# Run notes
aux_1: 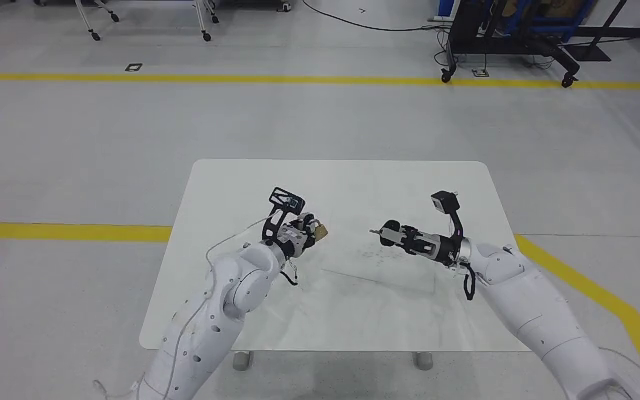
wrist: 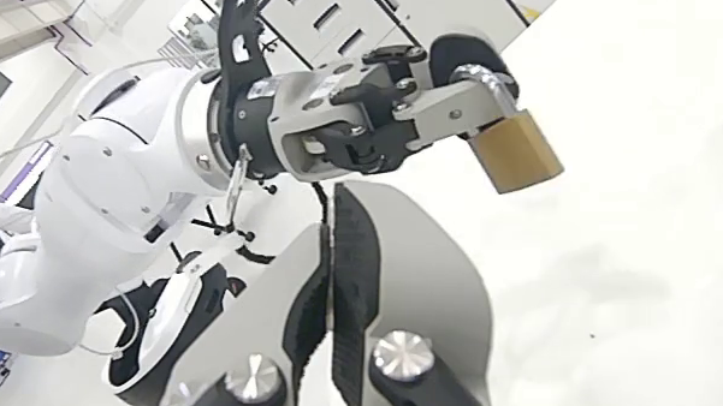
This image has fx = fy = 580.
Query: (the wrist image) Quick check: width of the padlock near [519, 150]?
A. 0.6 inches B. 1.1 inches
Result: B.
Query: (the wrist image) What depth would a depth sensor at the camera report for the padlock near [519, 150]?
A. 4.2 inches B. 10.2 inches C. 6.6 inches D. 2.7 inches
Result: B.
